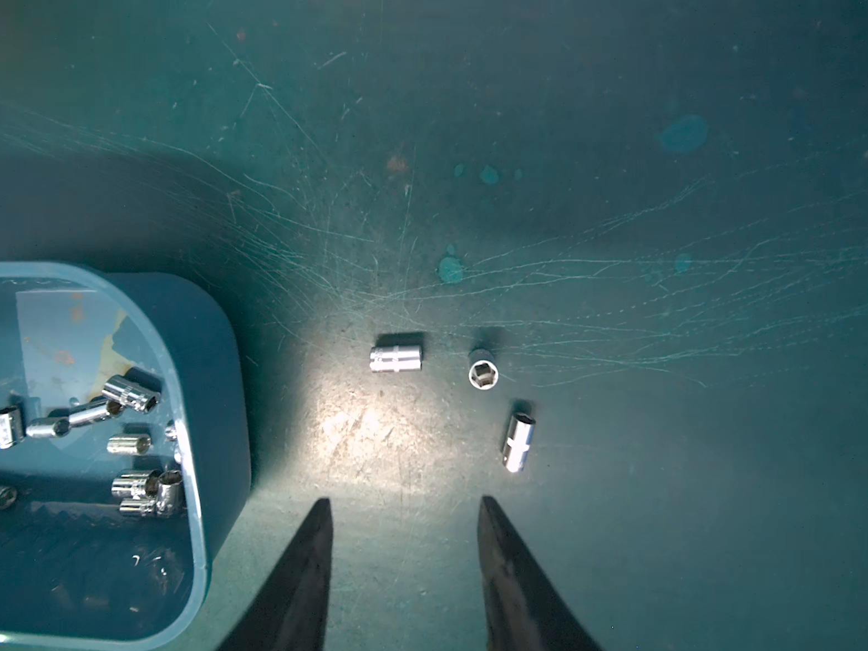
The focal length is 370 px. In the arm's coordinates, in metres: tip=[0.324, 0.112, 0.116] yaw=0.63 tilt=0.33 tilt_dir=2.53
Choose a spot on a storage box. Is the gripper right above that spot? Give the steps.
Storage box: pixel (221, 405)
Going straight down, the gripper lands at: (426, 392)
Error right in the image ~ -0.095 m
Error up in the image ~ 0.002 m
Image right, in the arm's axes = (cos(yaw), sin(yaw)) = (cos(0.63), sin(0.63)) = (0.808, 0.589)
Image up, in the arm's axes = (-sin(yaw), cos(yaw)) = (-0.589, 0.808)
Move = error right * image right + error up * image up = -0.095 * (0.808, 0.589) + 0.002 * (-0.589, 0.808) = (-0.078, -0.054) m
New position = tip + move = (0.324, 0.112) + (-0.078, -0.054) = (0.246, 0.058) m
Distance to move = sqrt((-0.078)**2 + (-0.054)**2) = 0.095 m
Lined up (within 0.02 m)? 0.095 >= 0.02, so no
